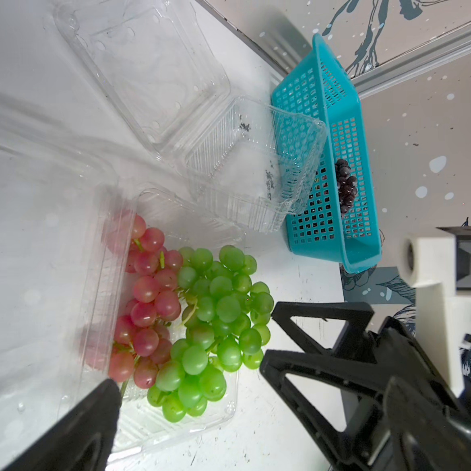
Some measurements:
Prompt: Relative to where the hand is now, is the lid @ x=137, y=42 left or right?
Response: left

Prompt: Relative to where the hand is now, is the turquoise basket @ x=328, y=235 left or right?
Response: right

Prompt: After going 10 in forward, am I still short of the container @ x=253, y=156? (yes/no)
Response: yes

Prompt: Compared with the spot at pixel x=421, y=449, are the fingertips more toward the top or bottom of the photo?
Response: top

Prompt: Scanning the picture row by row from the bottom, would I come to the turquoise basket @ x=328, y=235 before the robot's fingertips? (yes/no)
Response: no

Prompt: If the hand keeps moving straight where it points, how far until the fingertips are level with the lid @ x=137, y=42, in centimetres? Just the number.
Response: 26.6

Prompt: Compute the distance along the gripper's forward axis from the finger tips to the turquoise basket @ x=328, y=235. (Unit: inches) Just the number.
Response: 12.0

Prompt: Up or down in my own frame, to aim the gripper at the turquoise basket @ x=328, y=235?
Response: down

